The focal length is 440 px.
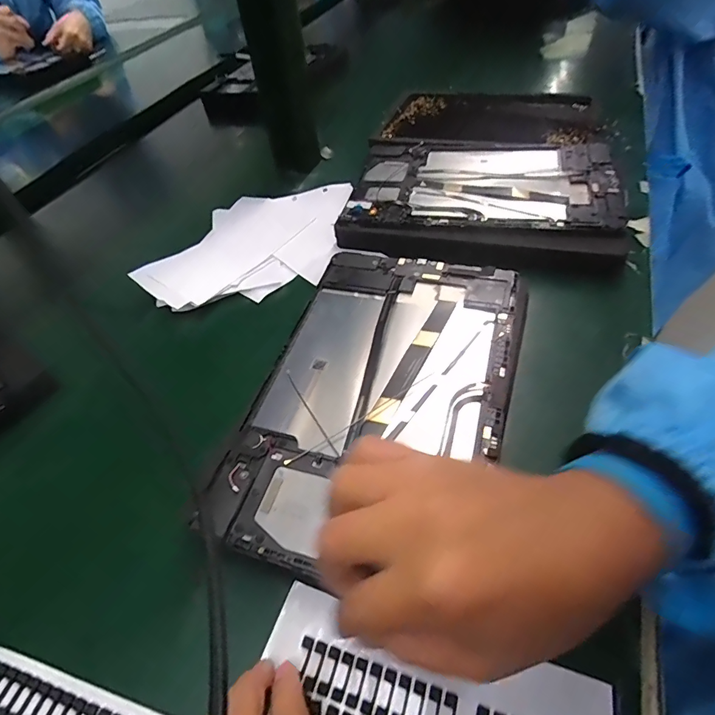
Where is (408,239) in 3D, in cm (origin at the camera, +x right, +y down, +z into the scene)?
(4.5, -10.4, 39.2)

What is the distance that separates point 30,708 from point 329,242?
0.371m

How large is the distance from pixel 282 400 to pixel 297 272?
0.522ft

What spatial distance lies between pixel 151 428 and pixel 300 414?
126mm

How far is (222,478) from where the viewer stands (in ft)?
0.808

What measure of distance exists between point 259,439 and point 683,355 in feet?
0.730

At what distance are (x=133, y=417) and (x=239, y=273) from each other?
0.153m

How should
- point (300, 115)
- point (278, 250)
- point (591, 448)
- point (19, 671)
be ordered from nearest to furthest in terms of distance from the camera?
1. point (591, 448)
2. point (19, 671)
3. point (278, 250)
4. point (300, 115)

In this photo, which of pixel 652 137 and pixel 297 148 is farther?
pixel 652 137

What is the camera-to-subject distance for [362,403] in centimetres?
27.0

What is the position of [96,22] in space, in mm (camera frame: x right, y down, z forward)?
(-606, -780, 1027)

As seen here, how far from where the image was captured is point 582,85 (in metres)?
0.666

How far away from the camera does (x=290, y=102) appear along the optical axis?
1.484 feet

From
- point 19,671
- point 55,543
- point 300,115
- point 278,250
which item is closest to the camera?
point 19,671

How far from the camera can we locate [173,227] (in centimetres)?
131.2

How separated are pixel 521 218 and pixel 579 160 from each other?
10.3 centimetres

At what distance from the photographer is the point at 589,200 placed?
15.11 inches

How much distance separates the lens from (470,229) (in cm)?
37.8

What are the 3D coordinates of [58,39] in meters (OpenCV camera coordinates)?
(-0.635, -0.675, 0.938)

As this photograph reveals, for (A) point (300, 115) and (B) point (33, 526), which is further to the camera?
(A) point (300, 115)

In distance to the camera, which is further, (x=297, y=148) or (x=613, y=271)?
(x=297, y=148)

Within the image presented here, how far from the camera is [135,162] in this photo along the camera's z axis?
1178 mm

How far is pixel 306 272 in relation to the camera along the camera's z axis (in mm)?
399
